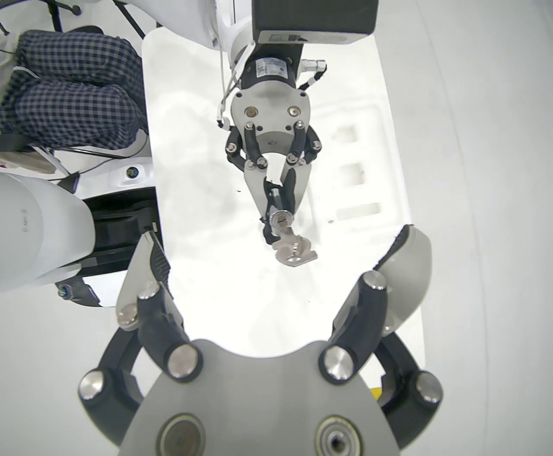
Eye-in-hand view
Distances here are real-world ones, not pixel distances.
The distance of the spot at pixel (383, 68) from the spot at pixel (415, 14) is about 46.0 cm.
Of the two, the spot at pixel (383, 68) and the spot at pixel (255, 19), the one nearest the camera is the spot at pixel (255, 19).
The spot at pixel (458, 406) and the spot at pixel (255, 19) are 184.5 cm apart.
The distance separating the spot at pixel (463, 414) and the spot at pixel (325, 322) is roughly 142.2 cm.
